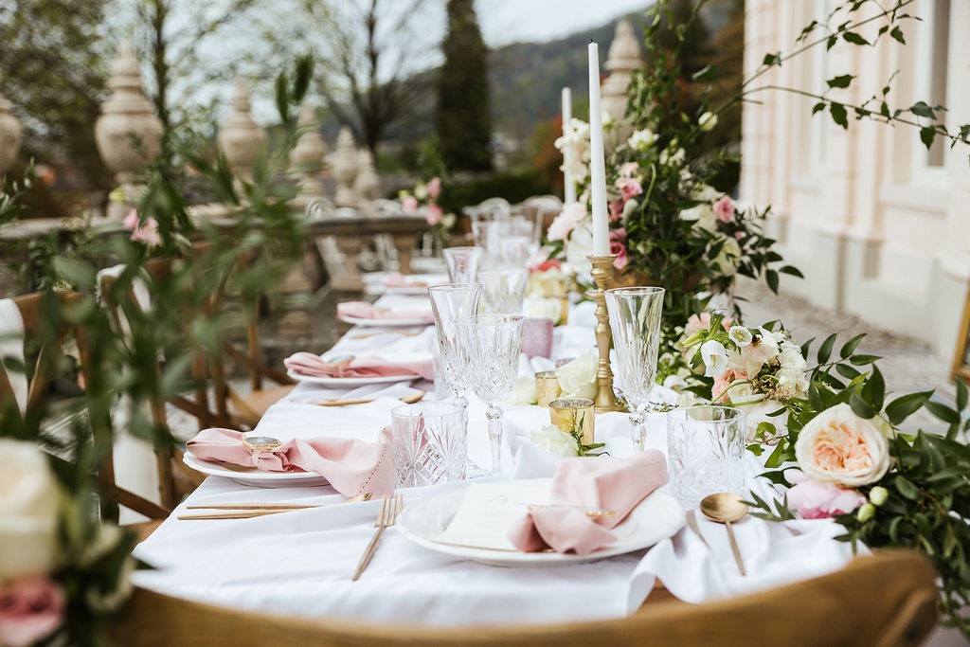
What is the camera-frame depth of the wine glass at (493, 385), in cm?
124.3
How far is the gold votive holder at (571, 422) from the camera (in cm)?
130.5
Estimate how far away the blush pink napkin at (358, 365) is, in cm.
186.2
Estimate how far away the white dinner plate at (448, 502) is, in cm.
98.7
